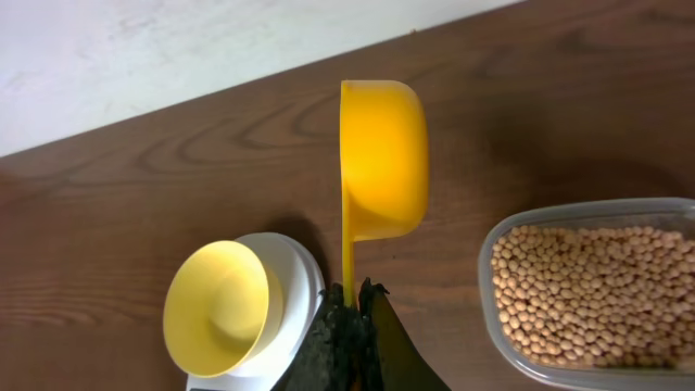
1. What is the remaining forward travel for the fingers to reach the bowl seen at <223, 305>?
approximately 20.8 cm
2. lateral delta fingertips to the bowl seen at <223, 305>
12.6 cm left
